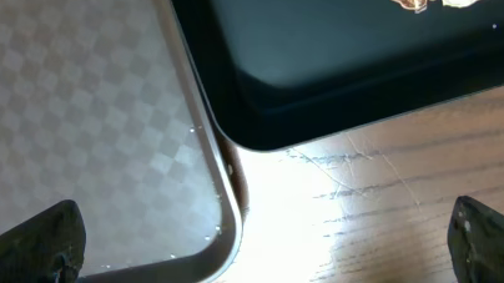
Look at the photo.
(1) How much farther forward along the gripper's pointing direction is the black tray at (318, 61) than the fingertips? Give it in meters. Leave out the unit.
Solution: 0.144
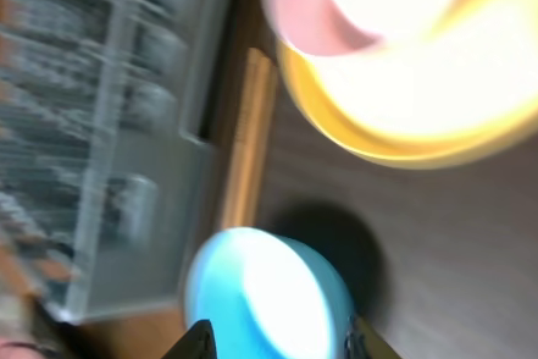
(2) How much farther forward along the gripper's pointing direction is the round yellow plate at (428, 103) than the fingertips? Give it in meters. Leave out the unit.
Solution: 0.159
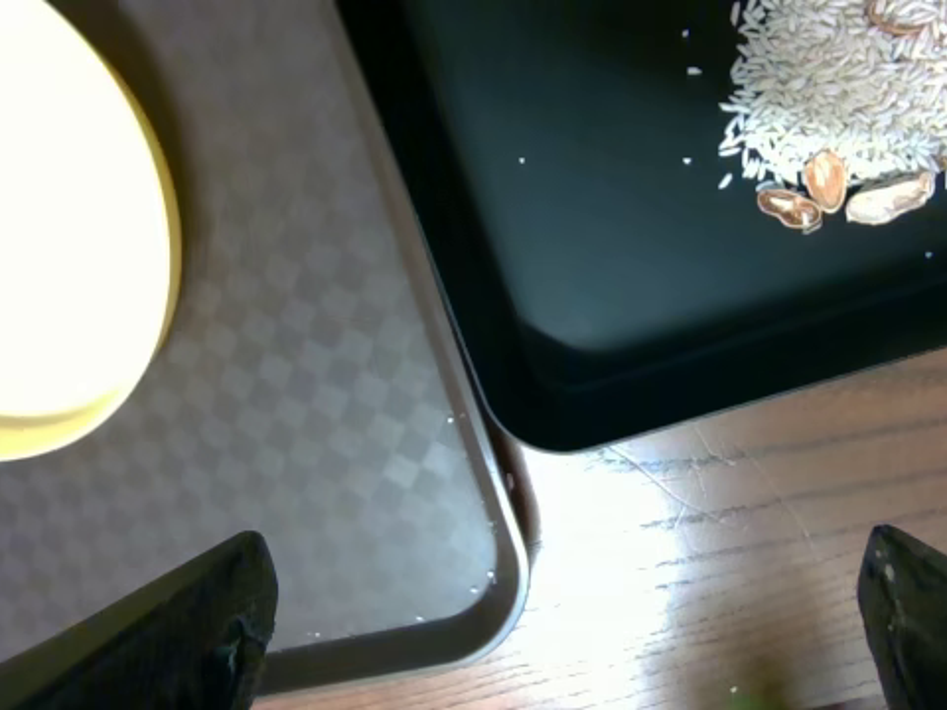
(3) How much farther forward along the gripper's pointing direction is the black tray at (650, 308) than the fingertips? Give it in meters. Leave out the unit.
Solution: 0.144
